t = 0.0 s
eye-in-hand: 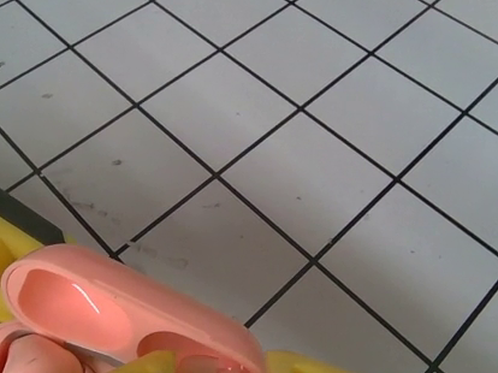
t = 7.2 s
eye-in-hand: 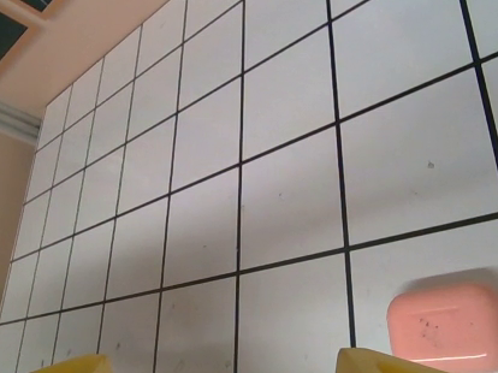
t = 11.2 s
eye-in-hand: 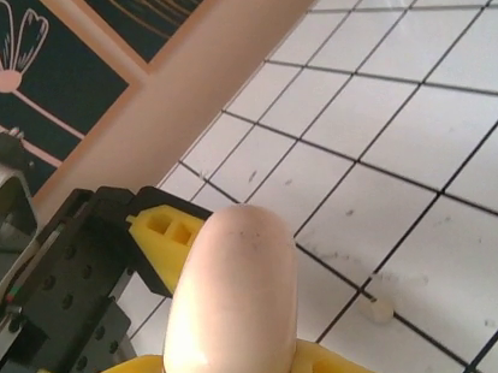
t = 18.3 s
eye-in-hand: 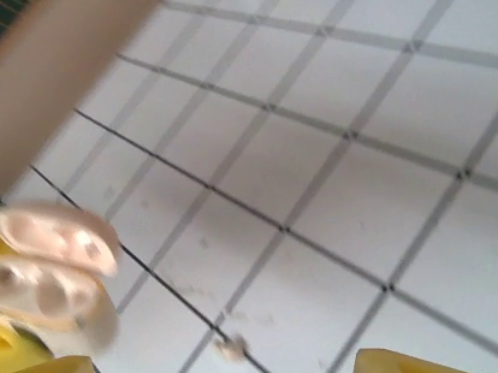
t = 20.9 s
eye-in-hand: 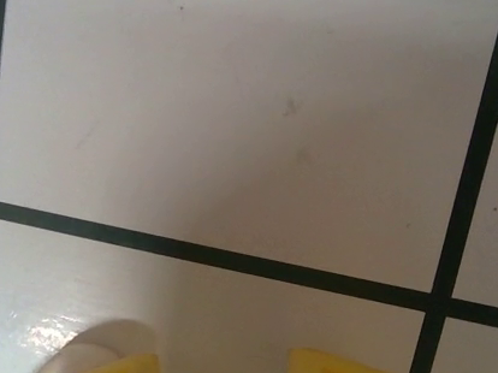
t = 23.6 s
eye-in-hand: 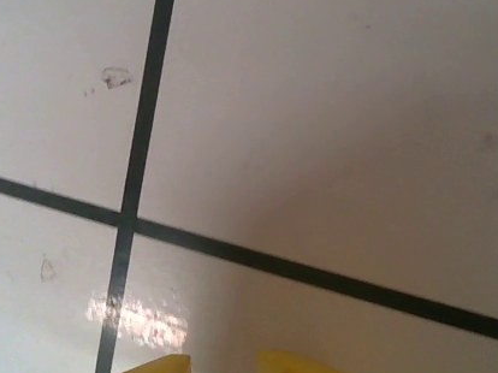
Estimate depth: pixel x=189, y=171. Roughly 0.098 m.
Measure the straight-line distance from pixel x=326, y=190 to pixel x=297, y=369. 0.033 m or so.
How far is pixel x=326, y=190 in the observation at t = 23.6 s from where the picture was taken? Depth: 0.093 m.
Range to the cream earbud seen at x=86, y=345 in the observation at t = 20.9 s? Roughly 0.103 m from the viewpoint.
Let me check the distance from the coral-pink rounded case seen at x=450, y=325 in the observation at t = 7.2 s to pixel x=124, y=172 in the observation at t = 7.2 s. roughly 0.421 m
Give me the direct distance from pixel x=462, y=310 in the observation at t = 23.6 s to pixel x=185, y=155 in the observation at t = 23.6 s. I get 0.061 m.
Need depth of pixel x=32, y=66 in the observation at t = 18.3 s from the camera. 0.673 m or so.
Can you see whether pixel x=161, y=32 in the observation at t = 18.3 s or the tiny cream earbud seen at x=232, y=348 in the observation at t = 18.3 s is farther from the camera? Pixel x=161, y=32 in the observation at t = 18.3 s is further.
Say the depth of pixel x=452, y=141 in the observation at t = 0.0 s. It's roughly 0.405 m from the lens.
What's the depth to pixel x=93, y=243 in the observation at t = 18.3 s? Somewhere near 0.158 m.
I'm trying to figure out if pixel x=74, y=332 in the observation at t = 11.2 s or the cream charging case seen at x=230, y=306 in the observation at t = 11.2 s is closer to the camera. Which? The nearer one is the cream charging case seen at x=230, y=306 in the observation at t = 11.2 s.
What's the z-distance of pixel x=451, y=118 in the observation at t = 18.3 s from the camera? Maybe 0.383 m.
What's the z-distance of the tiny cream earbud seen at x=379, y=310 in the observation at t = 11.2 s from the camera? It's about 0.352 m away.
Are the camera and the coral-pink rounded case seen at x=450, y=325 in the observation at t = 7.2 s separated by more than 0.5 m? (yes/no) No.
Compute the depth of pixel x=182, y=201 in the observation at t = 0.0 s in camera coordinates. I'd estimate 0.357 m.
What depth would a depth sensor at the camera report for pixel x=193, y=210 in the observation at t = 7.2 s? That's 0.452 m.
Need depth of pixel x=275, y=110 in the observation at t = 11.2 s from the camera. That's 0.627 m.
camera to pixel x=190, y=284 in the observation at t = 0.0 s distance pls The camera is 0.322 m from pixel x=190, y=284 in the observation at t = 0.0 s.
